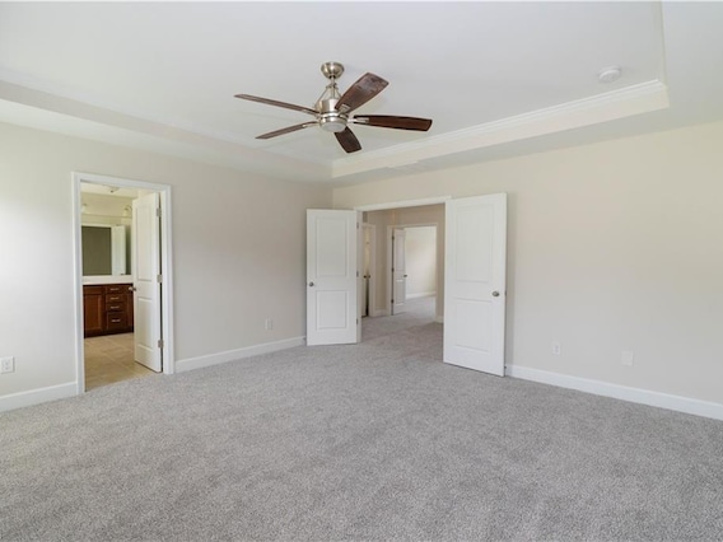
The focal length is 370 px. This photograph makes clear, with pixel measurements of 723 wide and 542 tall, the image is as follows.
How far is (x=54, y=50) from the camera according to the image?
2376 mm

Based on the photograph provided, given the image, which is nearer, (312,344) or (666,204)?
(666,204)

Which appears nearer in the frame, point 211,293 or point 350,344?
point 211,293

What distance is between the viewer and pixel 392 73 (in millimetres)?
2691

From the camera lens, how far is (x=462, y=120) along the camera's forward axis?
11.8 ft

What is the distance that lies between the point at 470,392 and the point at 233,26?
11.6ft

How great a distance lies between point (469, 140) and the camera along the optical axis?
3906 millimetres

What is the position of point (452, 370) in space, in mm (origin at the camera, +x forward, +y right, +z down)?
(4355, 1061, 1168)

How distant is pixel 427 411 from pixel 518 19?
2.85 metres

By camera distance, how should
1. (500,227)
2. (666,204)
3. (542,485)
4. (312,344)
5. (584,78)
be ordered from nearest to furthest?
(542,485) → (584,78) → (666,204) → (500,227) → (312,344)

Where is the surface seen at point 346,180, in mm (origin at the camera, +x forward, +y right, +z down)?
(5357, -213, -1311)

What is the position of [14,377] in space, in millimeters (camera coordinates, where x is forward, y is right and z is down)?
(3176, -3015, 925)

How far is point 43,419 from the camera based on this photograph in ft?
9.72

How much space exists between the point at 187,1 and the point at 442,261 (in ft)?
21.7

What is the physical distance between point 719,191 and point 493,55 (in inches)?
89.8

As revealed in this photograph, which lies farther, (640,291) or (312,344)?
(312,344)

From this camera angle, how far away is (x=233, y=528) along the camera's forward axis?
1.81m

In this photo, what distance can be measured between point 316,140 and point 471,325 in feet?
9.19

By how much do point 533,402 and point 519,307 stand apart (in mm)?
1117

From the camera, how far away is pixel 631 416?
10.3 ft

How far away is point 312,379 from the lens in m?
4.00

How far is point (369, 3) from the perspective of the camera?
1.95 metres

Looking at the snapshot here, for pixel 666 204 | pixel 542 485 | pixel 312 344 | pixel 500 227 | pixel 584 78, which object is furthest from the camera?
pixel 312 344
